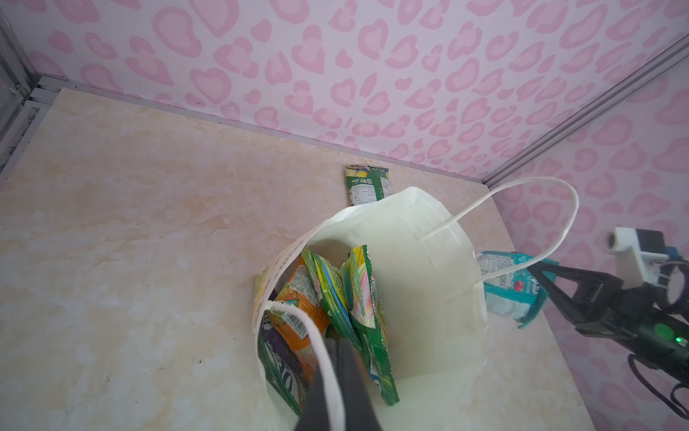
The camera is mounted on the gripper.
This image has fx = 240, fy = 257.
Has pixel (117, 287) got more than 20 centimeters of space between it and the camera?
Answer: Yes
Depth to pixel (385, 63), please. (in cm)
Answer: 48.9 centimeters
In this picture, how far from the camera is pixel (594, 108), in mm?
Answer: 632 millimeters
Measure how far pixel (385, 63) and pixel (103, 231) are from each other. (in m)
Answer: 0.554 meters
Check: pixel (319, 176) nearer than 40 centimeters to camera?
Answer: No
